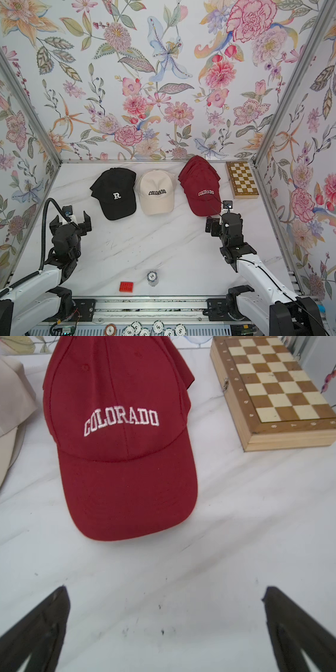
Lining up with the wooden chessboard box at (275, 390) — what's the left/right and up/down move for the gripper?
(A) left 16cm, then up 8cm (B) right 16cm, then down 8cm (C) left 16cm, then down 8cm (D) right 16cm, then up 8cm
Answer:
D
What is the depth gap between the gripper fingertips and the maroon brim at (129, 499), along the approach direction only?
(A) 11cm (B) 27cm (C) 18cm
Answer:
A
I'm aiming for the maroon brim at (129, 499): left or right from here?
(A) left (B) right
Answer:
A
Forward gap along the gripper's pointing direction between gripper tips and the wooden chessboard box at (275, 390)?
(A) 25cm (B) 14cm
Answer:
A
